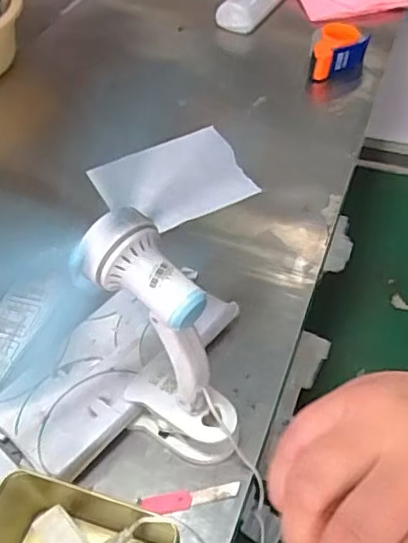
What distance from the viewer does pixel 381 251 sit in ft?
5.51

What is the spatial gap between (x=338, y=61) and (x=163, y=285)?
2.856 feet

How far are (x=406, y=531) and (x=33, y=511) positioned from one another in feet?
1.89

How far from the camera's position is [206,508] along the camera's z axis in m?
0.67

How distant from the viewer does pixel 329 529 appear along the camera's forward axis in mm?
179

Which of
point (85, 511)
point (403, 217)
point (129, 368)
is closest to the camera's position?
point (85, 511)

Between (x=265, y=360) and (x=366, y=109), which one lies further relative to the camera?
(x=366, y=109)

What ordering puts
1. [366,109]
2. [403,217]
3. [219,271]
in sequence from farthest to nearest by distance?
[403,217] → [366,109] → [219,271]

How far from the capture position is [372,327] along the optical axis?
1609 mm

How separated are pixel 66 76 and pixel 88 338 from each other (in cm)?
87.5

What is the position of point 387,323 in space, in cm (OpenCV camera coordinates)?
(51.3, 14.4, 162.4)

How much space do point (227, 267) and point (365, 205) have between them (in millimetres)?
1016

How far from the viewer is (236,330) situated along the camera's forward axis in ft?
2.69

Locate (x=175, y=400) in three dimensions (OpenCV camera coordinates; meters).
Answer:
(-0.033, 0.150, 0.689)

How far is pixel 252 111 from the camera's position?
1.15m

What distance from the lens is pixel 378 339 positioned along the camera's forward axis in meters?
1.60

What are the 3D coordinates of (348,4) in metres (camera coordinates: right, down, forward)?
(0.349, -0.644, 1.385)

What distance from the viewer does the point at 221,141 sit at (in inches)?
43.18

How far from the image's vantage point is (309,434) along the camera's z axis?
0.684ft

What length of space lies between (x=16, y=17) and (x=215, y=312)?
0.91 meters

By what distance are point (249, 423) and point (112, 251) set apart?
31.0 centimetres

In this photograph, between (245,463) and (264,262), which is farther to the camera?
(264,262)

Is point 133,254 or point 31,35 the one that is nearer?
point 133,254
